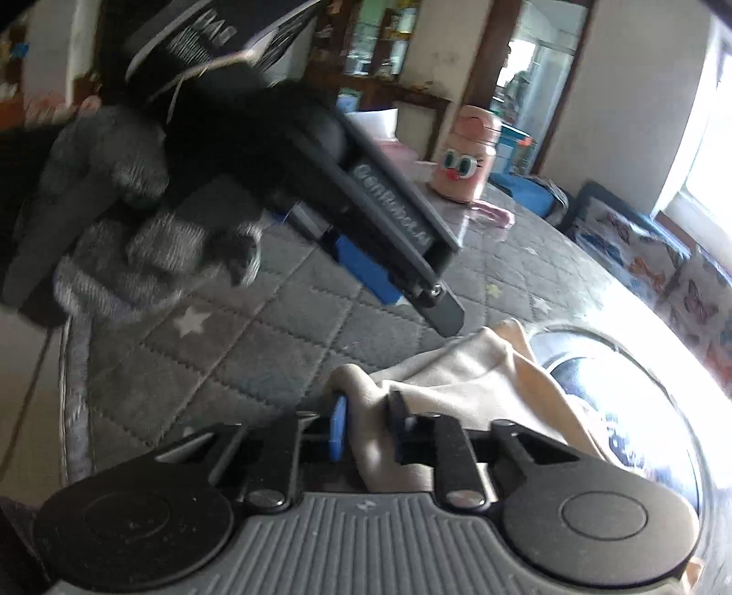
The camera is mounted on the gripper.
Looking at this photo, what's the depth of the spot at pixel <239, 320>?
21.6 centimetres.
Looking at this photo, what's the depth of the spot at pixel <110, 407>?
14.4 centimetres.
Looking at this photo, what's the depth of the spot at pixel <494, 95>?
216.6 centimetres.
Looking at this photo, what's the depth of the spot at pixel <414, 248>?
11.7 centimetres.
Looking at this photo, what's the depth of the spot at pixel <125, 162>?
7.3 centimetres.
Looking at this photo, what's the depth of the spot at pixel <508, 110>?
315.4 centimetres.
